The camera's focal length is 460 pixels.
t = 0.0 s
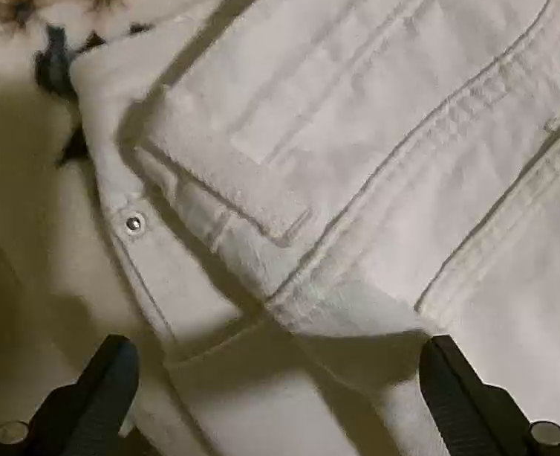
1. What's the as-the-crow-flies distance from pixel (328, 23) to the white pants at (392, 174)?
The real-world distance between pixel (328, 23) and the white pants at (392, 174) is approximately 5.6 cm.
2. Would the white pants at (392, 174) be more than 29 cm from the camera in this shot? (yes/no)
No.
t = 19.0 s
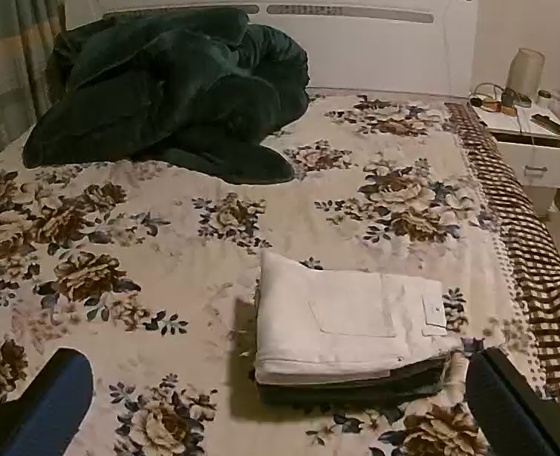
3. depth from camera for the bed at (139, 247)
The distance between the lens and the bed at (139, 247) is 104.1 cm.
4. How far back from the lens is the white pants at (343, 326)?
The range from the camera to the white pants at (343, 326) is 70.9 cm.
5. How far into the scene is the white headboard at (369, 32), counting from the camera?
Looking through the camera, the white headboard at (369, 32) is about 176.4 cm away.
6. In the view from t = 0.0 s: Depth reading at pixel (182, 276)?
As far as I can tell, pixel (182, 276) is 13.6 cm from the camera.
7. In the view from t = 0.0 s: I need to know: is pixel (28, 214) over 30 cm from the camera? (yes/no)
No.
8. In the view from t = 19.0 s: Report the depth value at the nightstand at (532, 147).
Measured from the camera, the nightstand at (532, 147) is 163.5 cm away.
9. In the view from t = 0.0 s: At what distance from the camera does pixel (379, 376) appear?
The z-distance from the camera to pixel (379, 376) is 12.9 cm.
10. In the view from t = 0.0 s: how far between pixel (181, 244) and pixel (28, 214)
The Euclidean distance from pixel (181, 244) to pixel (28, 214) measures 5.7 cm.
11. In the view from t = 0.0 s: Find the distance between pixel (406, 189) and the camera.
From the lens, pixel (406, 189) is about 14.4 cm away.
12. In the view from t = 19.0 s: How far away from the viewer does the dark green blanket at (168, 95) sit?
Along the camera's viewing axis, the dark green blanket at (168, 95) is 125.5 cm out.
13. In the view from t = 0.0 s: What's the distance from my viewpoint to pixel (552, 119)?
From where the picture was taken, pixel (552, 119) is about 15.9 cm away.
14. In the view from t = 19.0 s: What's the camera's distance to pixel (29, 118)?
Along the camera's viewing axis, pixel (29, 118) is 175.3 cm out.
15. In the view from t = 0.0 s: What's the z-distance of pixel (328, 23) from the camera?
The estimated depth of pixel (328, 23) from the camera is 14.4 cm.
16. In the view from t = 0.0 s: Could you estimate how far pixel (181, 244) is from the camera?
From where the picture was taken, pixel (181, 244) is about 13.6 cm away.
